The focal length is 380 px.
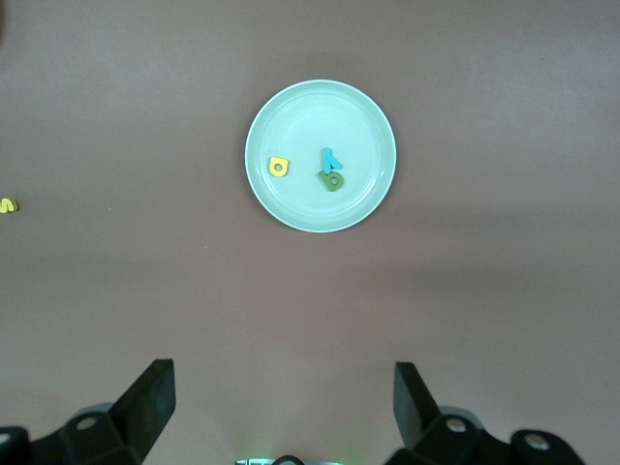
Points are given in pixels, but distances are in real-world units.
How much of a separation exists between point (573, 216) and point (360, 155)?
0.325 m

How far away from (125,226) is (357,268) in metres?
0.348

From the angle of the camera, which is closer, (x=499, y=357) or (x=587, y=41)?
(x=587, y=41)

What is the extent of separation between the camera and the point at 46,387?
622 mm

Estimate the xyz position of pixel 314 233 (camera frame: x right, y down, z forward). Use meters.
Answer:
(0.003, 0.000, 0.547)

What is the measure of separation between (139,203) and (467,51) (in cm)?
49.0

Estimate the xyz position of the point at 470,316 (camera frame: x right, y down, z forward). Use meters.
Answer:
(0.246, 0.128, 0.582)

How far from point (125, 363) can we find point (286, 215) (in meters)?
0.370

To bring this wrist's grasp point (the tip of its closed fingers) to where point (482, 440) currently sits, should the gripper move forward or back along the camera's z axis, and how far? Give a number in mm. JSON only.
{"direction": "back", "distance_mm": 63}

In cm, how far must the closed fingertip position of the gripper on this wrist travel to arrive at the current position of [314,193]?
37.9

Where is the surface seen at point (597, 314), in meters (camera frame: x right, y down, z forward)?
(0.445, 0.126, 0.580)

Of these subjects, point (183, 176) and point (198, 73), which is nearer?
point (198, 73)

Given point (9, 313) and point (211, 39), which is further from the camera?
point (9, 313)

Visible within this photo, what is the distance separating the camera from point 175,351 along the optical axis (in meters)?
0.602

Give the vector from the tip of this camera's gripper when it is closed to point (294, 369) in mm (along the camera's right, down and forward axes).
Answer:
(-18, 161, 445)

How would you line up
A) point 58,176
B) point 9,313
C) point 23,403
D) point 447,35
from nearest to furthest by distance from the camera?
point 447,35, point 58,176, point 9,313, point 23,403

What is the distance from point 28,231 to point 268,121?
1.289ft

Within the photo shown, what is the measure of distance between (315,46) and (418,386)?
45.8 centimetres

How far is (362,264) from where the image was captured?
0.559 metres

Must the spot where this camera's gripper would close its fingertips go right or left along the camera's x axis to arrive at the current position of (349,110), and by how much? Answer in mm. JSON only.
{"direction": "right", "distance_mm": 59}

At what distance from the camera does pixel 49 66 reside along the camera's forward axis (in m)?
0.485

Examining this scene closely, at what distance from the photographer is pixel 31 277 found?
1.863ft

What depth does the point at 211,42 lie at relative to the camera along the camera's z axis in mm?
477

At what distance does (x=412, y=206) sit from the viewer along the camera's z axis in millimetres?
535

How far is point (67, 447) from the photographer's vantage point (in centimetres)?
9.7

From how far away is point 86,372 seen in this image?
2.013ft

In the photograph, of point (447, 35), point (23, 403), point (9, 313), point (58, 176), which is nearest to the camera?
point (447, 35)
